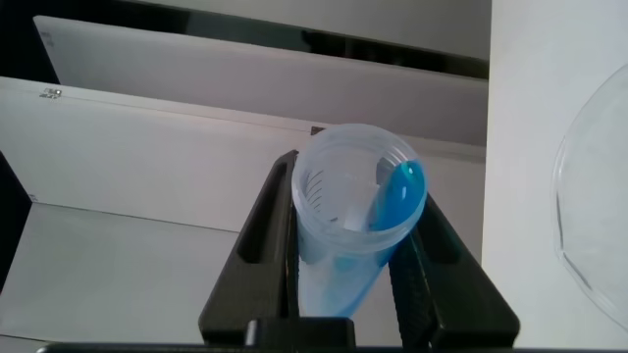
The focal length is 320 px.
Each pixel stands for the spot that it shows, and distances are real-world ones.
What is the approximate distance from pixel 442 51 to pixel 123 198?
4.526 ft

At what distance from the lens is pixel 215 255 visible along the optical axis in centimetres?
109.3

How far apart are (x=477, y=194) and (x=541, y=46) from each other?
0.65 m

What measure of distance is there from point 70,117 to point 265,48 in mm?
594

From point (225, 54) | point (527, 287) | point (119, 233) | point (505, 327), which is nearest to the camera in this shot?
point (505, 327)

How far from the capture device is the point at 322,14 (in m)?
1.33

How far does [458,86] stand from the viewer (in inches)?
37.12

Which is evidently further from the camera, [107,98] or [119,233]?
[119,233]

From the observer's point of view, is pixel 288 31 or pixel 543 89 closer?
pixel 543 89

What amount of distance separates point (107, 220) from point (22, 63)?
665 millimetres

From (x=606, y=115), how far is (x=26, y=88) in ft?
4.03

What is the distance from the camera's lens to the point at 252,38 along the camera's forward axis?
1373 millimetres

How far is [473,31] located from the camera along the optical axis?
4.406 ft

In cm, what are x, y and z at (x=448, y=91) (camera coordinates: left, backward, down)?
(-42.5, -95.4, -25.4)

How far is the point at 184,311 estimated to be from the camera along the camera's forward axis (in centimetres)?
106.0

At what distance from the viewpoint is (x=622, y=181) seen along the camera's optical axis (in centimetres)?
18.6

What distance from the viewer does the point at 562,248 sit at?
220 millimetres

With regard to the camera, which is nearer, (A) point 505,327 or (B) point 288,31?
(A) point 505,327

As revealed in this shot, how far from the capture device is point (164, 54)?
1.01m

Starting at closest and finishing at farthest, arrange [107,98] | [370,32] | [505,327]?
1. [505,327]
2. [107,98]
3. [370,32]

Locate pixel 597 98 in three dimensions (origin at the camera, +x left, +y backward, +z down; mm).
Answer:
(-193, -210, -52)

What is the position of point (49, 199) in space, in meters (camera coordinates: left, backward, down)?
(0.968, -1.174, 0.090)

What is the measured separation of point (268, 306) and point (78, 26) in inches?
50.22
